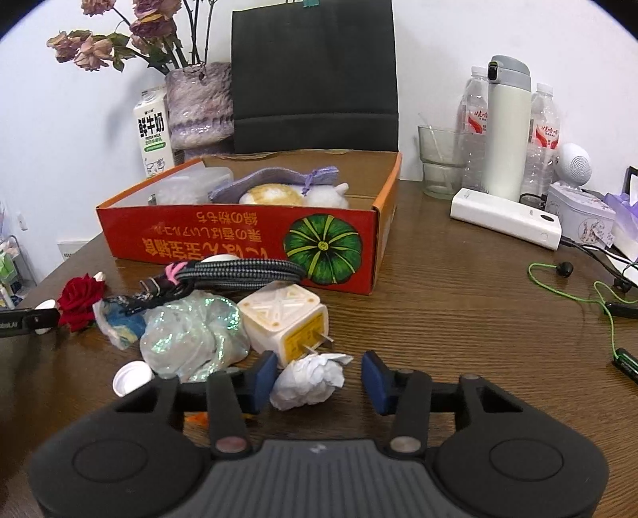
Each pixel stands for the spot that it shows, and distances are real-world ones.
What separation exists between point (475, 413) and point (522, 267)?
255 millimetres

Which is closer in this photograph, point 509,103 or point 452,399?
point 452,399

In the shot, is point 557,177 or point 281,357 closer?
point 281,357

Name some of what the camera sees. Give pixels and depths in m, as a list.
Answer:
- soft paper wad [307,381]: 0.139 m

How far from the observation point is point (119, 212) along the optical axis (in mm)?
256

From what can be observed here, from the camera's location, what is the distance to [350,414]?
0.147 meters

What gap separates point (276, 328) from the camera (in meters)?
0.159

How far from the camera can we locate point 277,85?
14.43 inches

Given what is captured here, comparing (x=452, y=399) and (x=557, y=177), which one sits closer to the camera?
(x=452, y=399)

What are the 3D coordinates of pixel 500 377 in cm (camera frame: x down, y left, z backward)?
(5.7, -11.3, -15.5)

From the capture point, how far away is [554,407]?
12.9cm

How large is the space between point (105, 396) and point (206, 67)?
47.7cm

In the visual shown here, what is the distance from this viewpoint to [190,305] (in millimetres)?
154

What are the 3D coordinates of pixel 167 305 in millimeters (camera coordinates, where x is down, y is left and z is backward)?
(10, 86, -151)

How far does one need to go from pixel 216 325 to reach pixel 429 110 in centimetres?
49.8

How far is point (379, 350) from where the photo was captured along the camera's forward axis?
0.603ft

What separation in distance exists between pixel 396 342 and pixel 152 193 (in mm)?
373

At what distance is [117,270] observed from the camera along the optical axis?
11.49 inches
